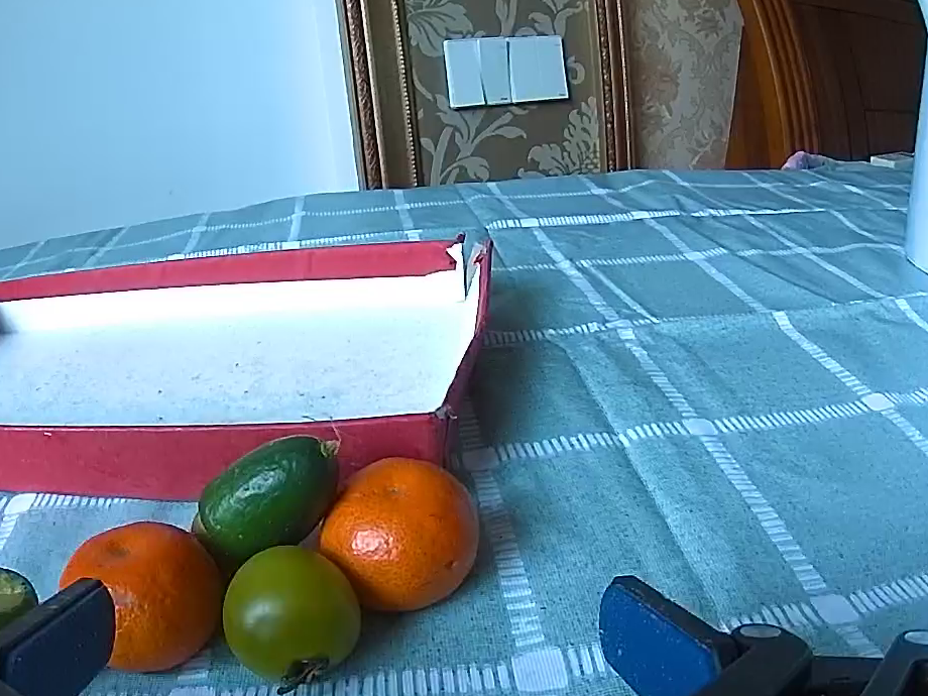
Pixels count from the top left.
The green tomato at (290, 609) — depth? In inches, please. 7.1 inches
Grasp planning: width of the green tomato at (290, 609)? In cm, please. 3.5 centimetres
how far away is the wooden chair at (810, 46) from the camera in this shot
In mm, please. 961 millimetres
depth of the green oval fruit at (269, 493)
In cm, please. 20.2 centimetres
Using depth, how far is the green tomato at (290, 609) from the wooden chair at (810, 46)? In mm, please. 1258 millimetres
